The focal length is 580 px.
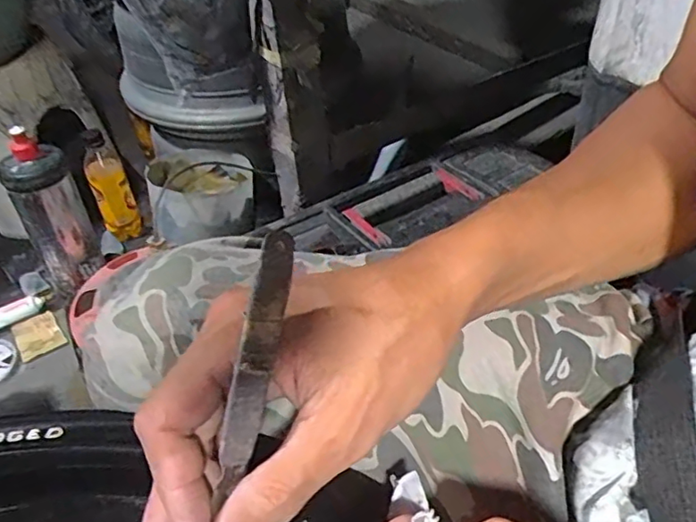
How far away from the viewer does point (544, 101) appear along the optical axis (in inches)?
38.12

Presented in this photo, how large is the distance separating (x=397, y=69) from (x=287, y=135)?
560mm

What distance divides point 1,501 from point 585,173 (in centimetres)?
32.3

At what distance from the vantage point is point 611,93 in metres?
0.64

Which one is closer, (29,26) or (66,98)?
(29,26)

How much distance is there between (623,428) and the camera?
262 mm

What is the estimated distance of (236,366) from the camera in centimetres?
19.8

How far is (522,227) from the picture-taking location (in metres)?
0.26

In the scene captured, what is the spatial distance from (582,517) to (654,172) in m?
0.16

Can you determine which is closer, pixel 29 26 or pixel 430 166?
pixel 430 166

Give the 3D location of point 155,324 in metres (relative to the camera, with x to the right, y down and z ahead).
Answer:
(-0.091, 0.030, 0.270)

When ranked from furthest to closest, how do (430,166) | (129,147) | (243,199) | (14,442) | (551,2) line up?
(551,2) → (129,147) → (243,199) → (430,166) → (14,442)

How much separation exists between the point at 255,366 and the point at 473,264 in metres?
0.10

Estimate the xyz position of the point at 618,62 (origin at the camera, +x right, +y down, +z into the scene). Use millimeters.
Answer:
(284, -209, 624)

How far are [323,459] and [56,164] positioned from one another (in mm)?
627

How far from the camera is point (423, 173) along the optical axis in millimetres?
722

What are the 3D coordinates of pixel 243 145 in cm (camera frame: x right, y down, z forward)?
(-15.6, -17.3, 86.5)

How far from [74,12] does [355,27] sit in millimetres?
603

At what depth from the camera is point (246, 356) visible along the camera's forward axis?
199mm

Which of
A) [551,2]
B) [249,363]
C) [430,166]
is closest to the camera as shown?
[249,363]

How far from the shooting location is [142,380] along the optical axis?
10.43 inches

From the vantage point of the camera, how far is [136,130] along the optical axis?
1.08 metres
